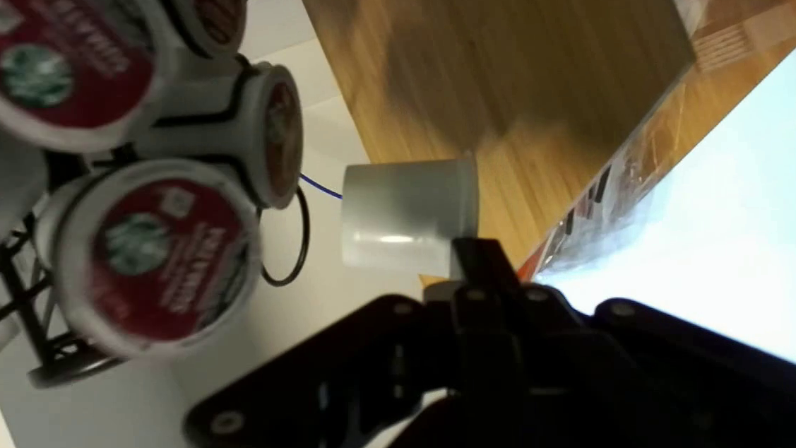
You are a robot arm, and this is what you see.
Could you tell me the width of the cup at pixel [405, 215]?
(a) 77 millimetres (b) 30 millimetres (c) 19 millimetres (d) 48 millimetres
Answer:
(d) 48 millimetres
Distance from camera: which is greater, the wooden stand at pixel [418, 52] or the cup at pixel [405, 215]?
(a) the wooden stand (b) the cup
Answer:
(a) the wooden stand
